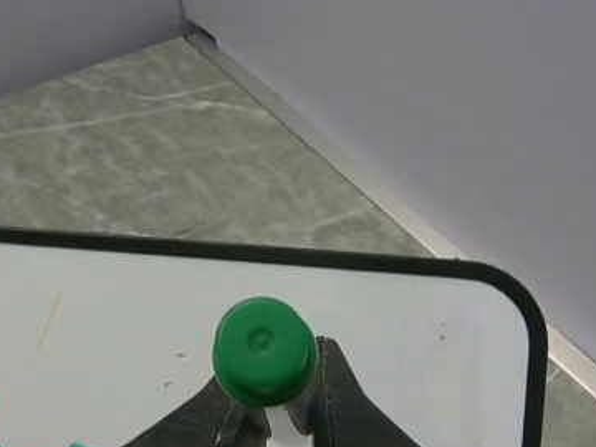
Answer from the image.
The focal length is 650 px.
Q1. Does the camera see the spot at (141, 105) from a shorter distance than the spot at (326, 189)?
A1. Nope.

Q2. depth of the spot at (177, 10)
(Unit: m) A rough figure will do. Digits only.
A2. 0.76

Q3. distance camera the spot at (558, 335)
(Unit: m) A rough figure will do. Digits only.
A3. 0.44

Q4. Please report the distance between the lens and the spot at (7, 338). (Unit: m) A rough figure will do. Digits only.
A4. 0.22

Q5. how far away is the spot at (535, 63) from the camera in this shot
(Unit: m) A rough figure will do. Digits only.
A5. 0.37

Q6. Compute the depth of the spot at (320, 300) in camera coordinates. (Unit: m) A rough figure will do. Digits only.
A6. 0.21

Q7. how far apart the spot at (558, 335) and the spot at (320, 300)
(Unit: m) A rough figure will do. Digits only.
A7. 0.29

